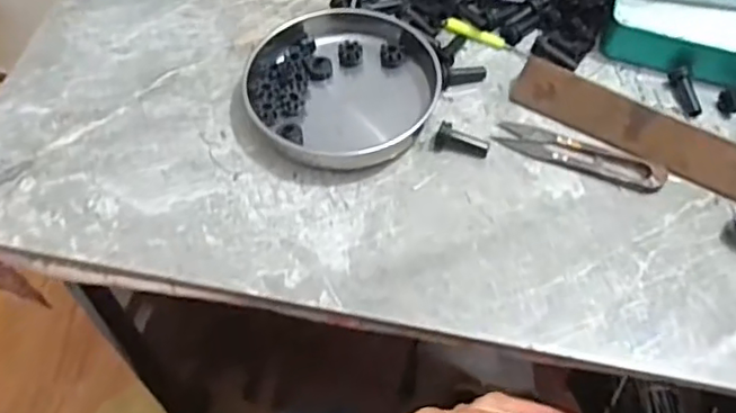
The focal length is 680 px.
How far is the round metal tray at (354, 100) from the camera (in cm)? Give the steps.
Opposite edges: (241, 90), (441, 90)
Physical size ≈ 14.7 cm
Size in pixels = 441 − 241 = 200 px
Depth = focal length × physical size / size in pixels = 680 × 14.7 / 200 = 50.0 cm
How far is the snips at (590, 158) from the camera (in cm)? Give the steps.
Opposite edges: (495, 129), (664, 184)
Physical size ≈ 12.5 cm
Size in pixels = √((664 − 495)² + (184 − 129)²) = 178 px
Depth = focal length × physical size / size in pixels = 680 × 12.5 / 178 = 47.8 cm
